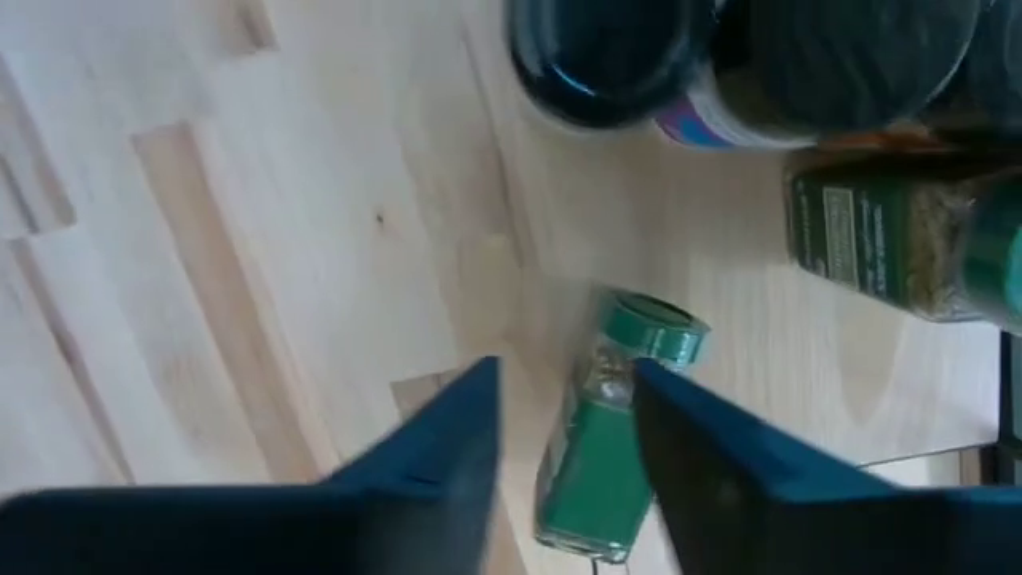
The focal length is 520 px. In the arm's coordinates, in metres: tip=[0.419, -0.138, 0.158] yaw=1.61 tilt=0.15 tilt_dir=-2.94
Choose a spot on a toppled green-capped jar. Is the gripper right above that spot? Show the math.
Toppled green-capped jar: pixel (607, 422)
Where the gripper would land: (546, 257)
Offset right in the picture: about 0.022 m
Offset up in the picture: about -0.052 m
Picture right, in the arm's axes = (cos(yaw), sin(yaw)) = (cos(1.61), sin(1.61)) = (-0.039, 0.999)
Picture up, in the arm's axes = (-sin(yaw), cos(yaw)) = (-0.999, -0.039)
Move = offset right * picture right + offset up * picture up = 0.022 * (-0.039, 0.999) + (-0.052) * (-0.999, -0.039) = (0.051, 0.024) m
Goal = tip + move = (0.419, -0.138) + (0.051, 0.024) = (0.470, -0.114) m
Length of the move = sqrt(0.051^2 + 0.024^2) = 0.056 m
Lined up (within 0.02 m)? 0.056 >= 0.02, so no
